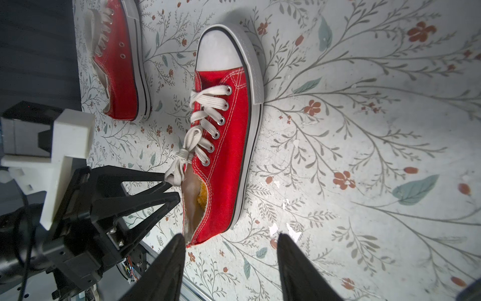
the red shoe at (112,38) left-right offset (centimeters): left by 21
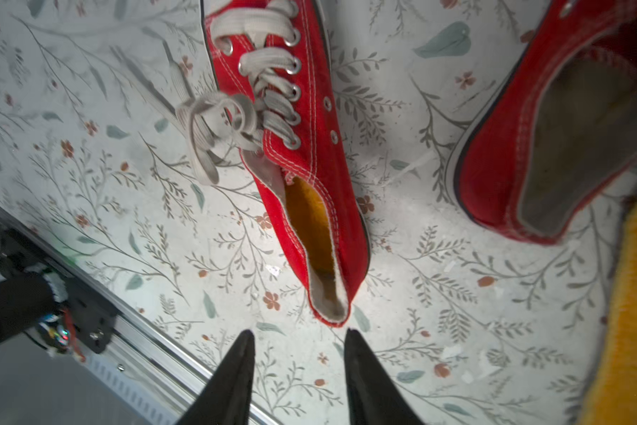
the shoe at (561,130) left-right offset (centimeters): right by 16
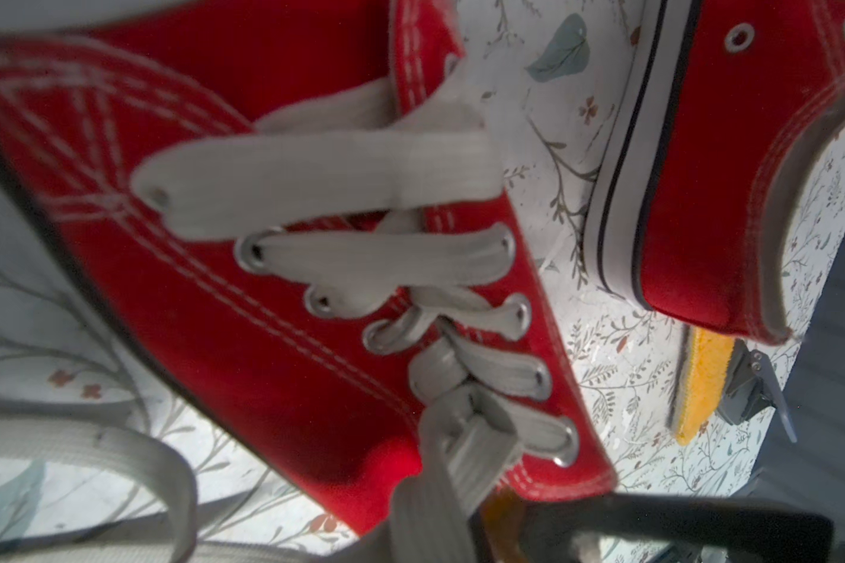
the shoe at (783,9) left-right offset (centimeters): right by 11
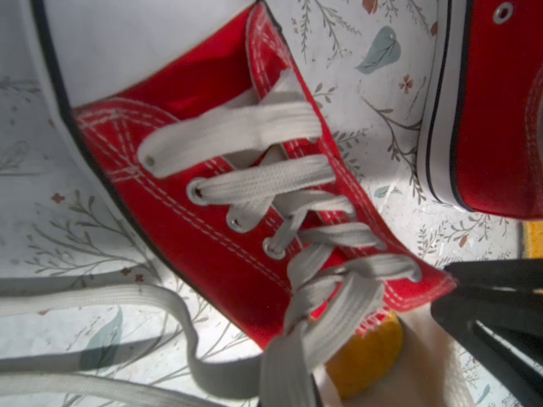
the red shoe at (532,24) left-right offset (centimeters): right by 11
